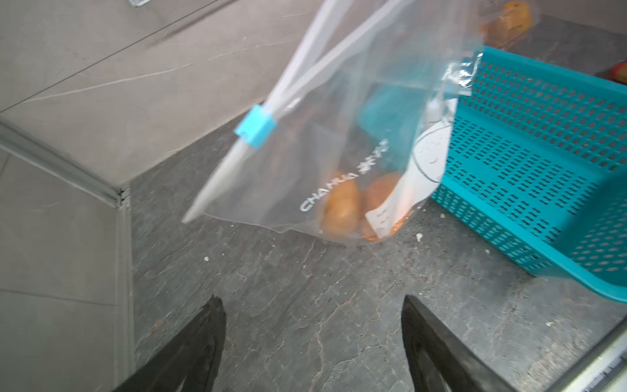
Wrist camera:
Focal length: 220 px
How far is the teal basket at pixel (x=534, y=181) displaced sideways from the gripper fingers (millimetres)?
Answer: right 353
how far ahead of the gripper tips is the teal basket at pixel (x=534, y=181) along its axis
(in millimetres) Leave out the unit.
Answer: 252
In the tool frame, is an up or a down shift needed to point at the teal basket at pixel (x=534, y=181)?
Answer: down
